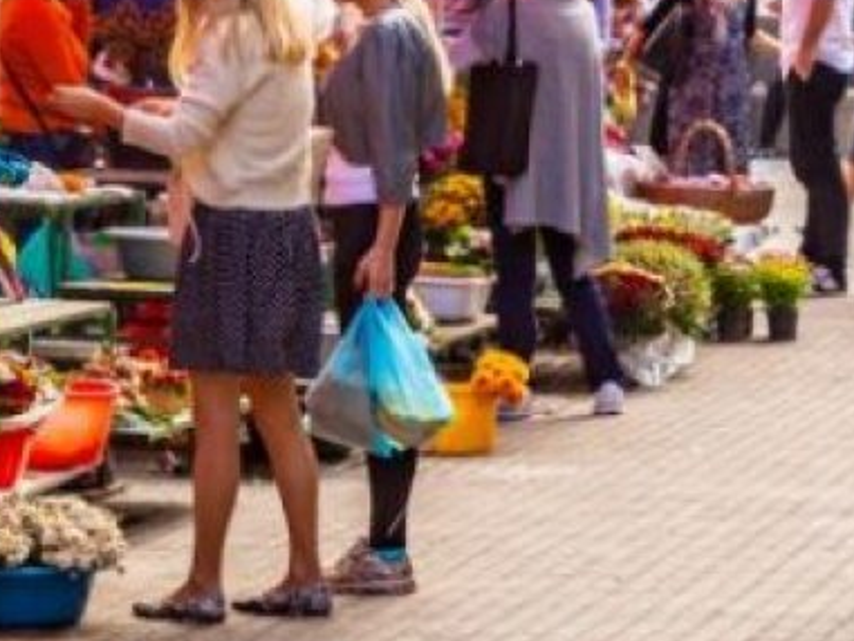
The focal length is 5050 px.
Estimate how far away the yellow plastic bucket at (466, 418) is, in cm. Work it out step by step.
Edges: (461, 381), (461, 458)
True size ≈ 27.2 cm
Size in the image = 458 - 381 = 77 px
Distance from the camera = focal length × true size / size in the image = 5050 × 27.2 / 77 = 1783.9 cm
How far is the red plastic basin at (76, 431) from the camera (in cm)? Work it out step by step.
Edges: (77, 377), (77, 472)
True size ≈ 28.4 cm
Size in the image = 472 - 377 = 95 px
Distance from the camera = focal length × true size / size in the image = 5050 × 28.4 / 95 = 1509.7 cm
